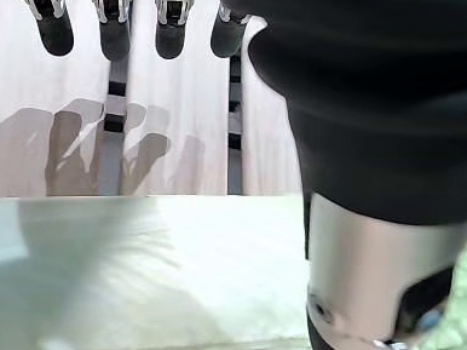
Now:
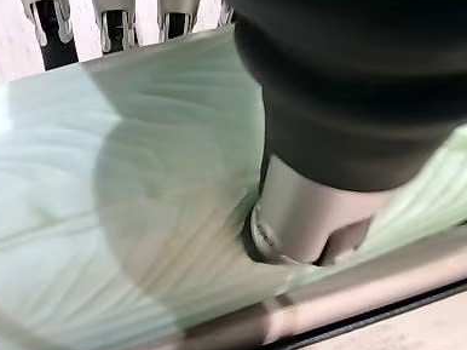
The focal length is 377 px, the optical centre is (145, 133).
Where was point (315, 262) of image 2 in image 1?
on the gripper
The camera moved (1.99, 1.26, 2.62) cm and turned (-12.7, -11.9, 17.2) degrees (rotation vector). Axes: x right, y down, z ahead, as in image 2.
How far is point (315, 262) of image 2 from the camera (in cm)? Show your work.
Same point in image 1: it moves with the camera, so can't triangulate
Estimated depth ≈ 8.4 cm
